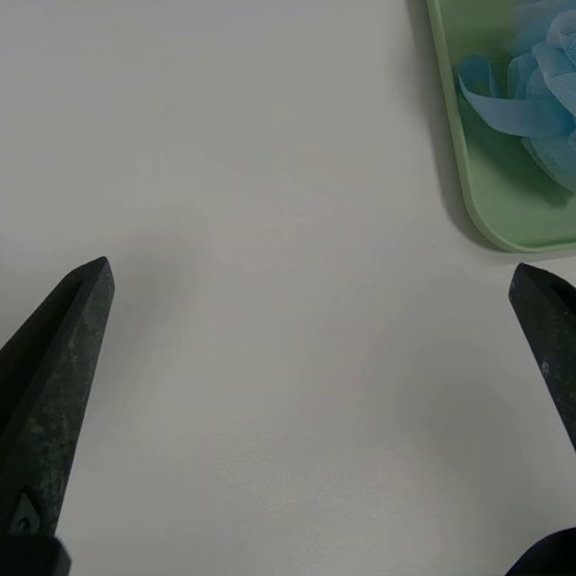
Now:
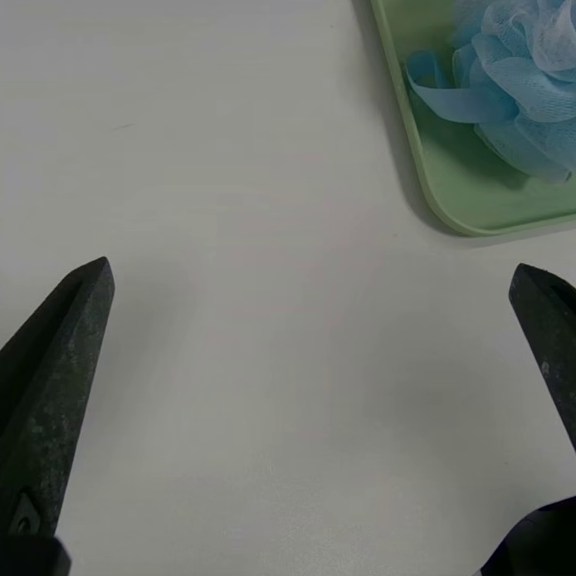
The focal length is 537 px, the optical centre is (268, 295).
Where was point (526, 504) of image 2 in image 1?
[542, 527]
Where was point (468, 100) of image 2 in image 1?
[522, 111]
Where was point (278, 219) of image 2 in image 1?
[315, 219]
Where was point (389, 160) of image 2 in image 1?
[432, 167]
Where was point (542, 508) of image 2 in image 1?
[557, 532]
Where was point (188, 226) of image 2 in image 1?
[223, 219]
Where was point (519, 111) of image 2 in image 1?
[575, 128]
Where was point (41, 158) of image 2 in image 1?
[76, 137]
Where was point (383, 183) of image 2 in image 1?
[423, 189]
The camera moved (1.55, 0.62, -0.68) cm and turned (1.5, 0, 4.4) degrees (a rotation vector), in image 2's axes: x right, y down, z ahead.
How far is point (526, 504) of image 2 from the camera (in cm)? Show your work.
Same point in image 1: (542, 527)
Lens distortion: small
Corrected for the turn = (542, 527) rotated by (-1.5, 0, -4.4) degrees = (563, 522)
Disparity in x = 563 − 526 = 37 px
Pixels from centre = 563 − 268 = 295 px
Depth = (focal length × move right − pixels from centre × move ahead) / disparity = (537 × 1.55 − 295 × (-0.68)) / 37 = (832.35 − (-200.6)) / 37 = 1032.95 / 37 = 27.9 cm
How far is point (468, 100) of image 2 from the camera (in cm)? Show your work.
Same point in image 1: (522, 111)
Lens distortion: small
Corrected for the turn = (522, 111) rotated by (-1.5, 0, -4.4) degrees = (506, 108)
Disparity in x = 506 − 468 = 38 px
Pixels from centre = 506 − 268 = 238 px
Depth = (focal length × move right − pixels from centre × move ahead) / disparity = (537 × 1.55 − 238 × (-0.68)) / 38 = (832.35 − (-161.84)) / 38 = 994.19 / 38 = 26.2 cm
